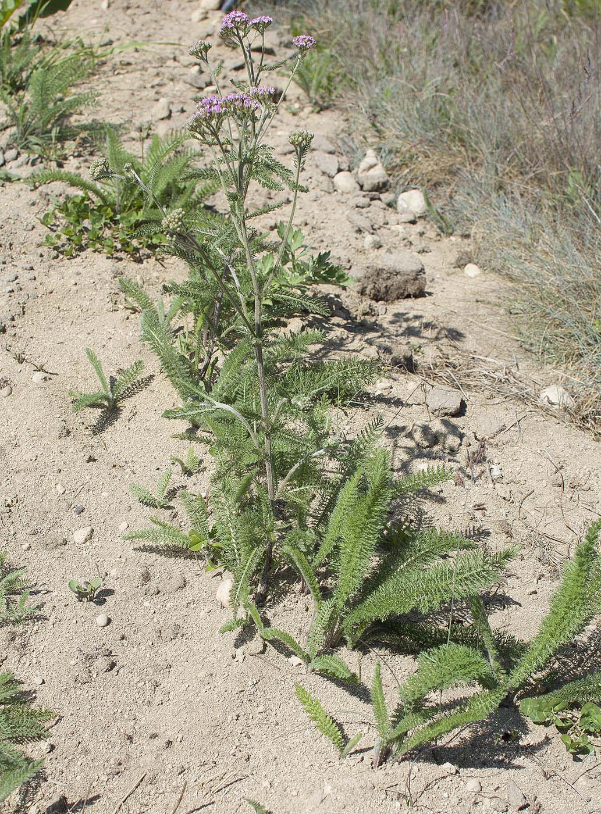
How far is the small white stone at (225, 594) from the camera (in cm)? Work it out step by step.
Edges: (227, 576), (223, 607)
Physical size: about 10.6 cm
Size in pixels = sqrt((227 - 223)^2 + (607 - 576)^2) = 31 px
Focal length: about 720 px
Depth = focal length * physical size / size in pixels = 720 * 10.6 / 31 = 246.2 cm
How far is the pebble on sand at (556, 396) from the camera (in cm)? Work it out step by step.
Edges: (540, 392), (574, 405)
Physical size: about 16.7 cm
Size in pixels = sqrt((574 - 540)^2 + (405 - 392)^2) = 36 px
Depth = focal length * physical size / size in pixels = 720 * 16.7 / 36 = 334.0 cm
